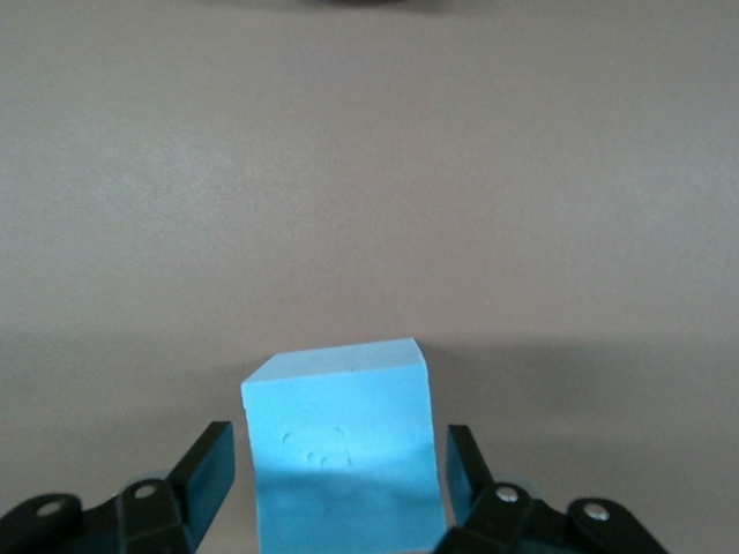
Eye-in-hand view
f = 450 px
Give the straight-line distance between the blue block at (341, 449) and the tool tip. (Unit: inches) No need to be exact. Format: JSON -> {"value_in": 1}
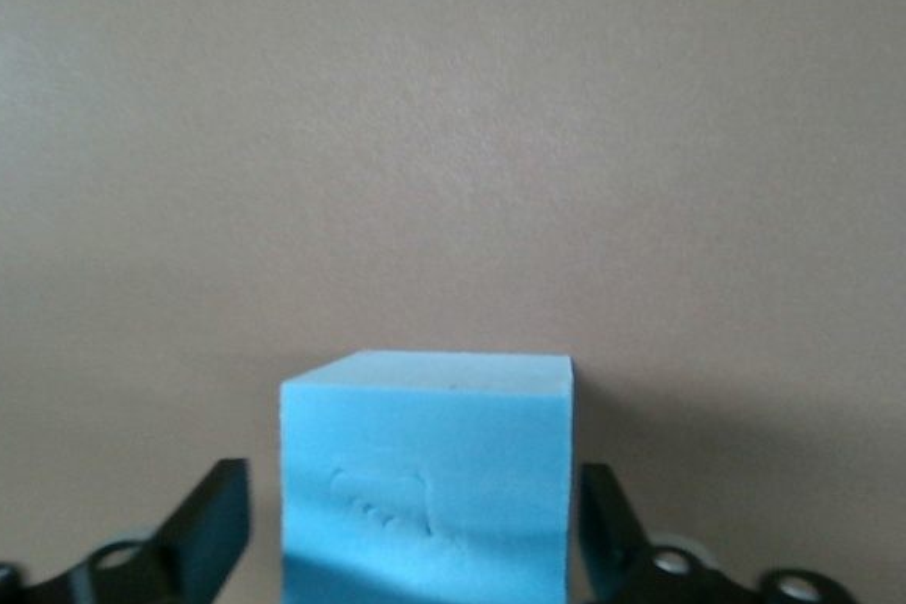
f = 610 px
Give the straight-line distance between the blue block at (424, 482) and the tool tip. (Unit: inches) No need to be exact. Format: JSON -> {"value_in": 2}
